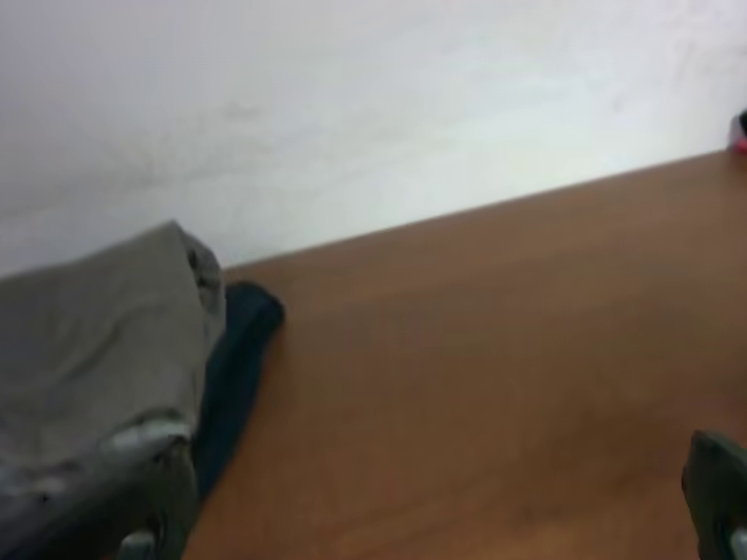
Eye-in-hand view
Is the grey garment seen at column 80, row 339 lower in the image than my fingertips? No
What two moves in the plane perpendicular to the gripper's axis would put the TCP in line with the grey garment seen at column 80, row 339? Left 0.262 meters, down 0.125 meters
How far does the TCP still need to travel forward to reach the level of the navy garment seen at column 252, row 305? Approximately 0.327 meters
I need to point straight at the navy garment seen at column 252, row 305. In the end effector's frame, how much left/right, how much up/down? Left 0.171 meters, down 0.147 meters
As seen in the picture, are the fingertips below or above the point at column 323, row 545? Above
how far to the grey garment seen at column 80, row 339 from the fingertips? Approximately 0.373 meters
